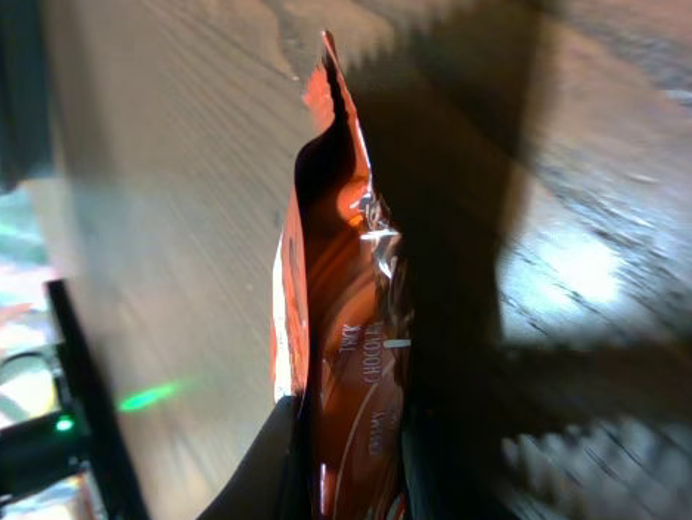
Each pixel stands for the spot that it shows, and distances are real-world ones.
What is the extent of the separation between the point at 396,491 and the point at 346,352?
2.4 centimetres

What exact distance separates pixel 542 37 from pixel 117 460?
0.49 meters

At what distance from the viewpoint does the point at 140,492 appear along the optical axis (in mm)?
397

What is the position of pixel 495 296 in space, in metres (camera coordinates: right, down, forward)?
(0.024, 0.006, 0.078)

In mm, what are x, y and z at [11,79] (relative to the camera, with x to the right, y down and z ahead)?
(-282, -152, 397)

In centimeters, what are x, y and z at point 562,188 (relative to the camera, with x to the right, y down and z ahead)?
(3.0, -1.0, 6.6)

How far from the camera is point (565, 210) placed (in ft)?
0.22

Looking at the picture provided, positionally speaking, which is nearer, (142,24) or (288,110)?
(288,110)

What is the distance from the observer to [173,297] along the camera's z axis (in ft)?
0.72

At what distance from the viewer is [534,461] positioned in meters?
0.08

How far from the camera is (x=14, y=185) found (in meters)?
0.45

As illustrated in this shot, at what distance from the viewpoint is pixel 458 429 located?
91mm

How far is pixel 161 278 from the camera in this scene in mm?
230

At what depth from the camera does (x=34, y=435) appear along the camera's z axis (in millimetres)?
436

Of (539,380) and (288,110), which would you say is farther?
(288,110)

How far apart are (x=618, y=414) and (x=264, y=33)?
0.11m

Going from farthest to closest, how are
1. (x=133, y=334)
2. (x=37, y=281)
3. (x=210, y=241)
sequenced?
1. (x=37, y=281)
2. (x=133, y=334)
3. (x=210, y=241)

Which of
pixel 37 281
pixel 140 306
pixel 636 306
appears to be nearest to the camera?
pixel 636 306

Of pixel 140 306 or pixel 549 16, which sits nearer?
pixel 549 16

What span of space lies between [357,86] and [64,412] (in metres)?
0.50

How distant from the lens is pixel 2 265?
35.47 inches

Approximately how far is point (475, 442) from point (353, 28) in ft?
0.27

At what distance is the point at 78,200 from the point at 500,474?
0.39m
